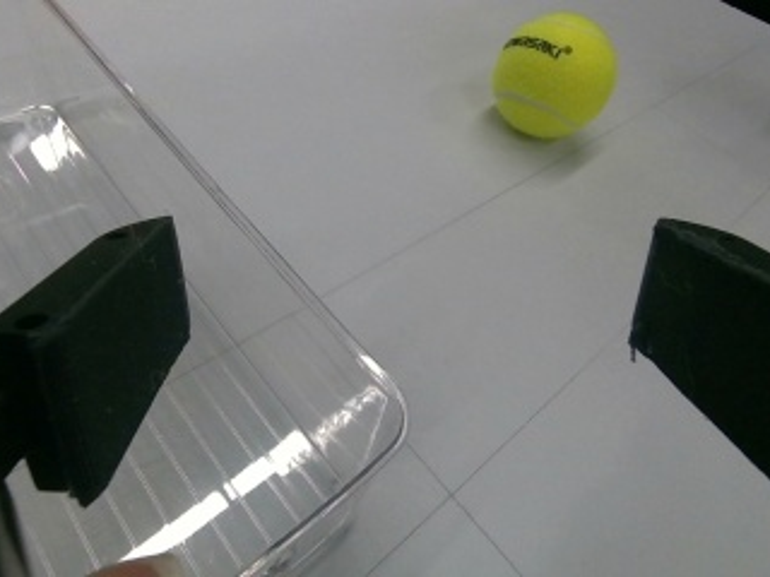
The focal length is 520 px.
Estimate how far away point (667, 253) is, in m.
0.085
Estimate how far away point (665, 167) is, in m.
0.325
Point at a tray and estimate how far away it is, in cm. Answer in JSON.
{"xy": [25, 159], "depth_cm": 23.8}
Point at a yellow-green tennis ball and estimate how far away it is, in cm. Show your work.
Position in the image: (557, 70)
Opposite edges: (502, 49), (606, 100)
Size in pixels = sqrt((606 - 502)^2 + (100 - 49)^2) = 116 px
Real size ≈ 6.3 cm
Depth = focal length * real size / size in pixels = 520 * 6.3 / 116 = 28.2 cm
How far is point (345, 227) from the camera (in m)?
0.246
